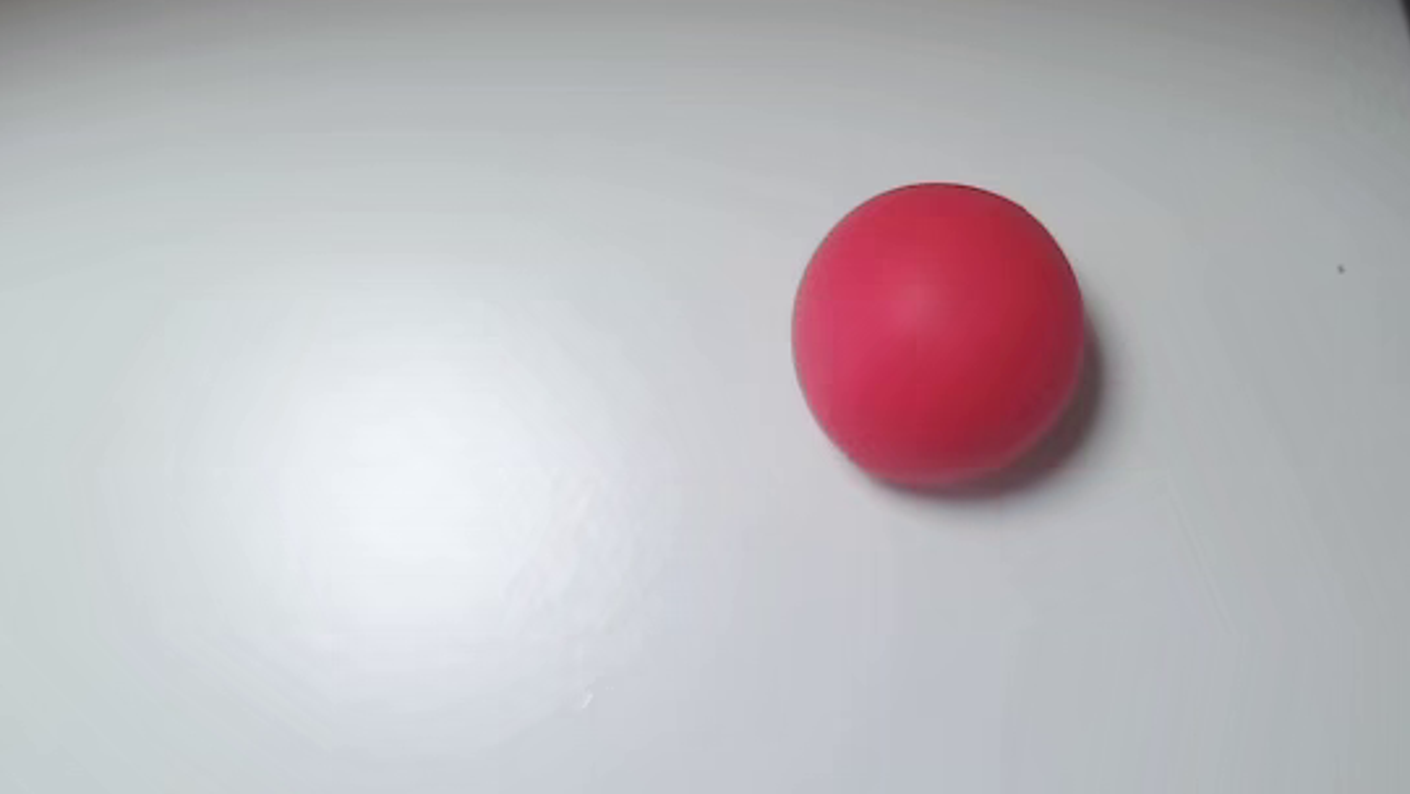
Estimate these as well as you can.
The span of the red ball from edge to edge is fifty-seven millimetres.
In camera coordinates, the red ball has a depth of two hundred sixty-one millimetres.
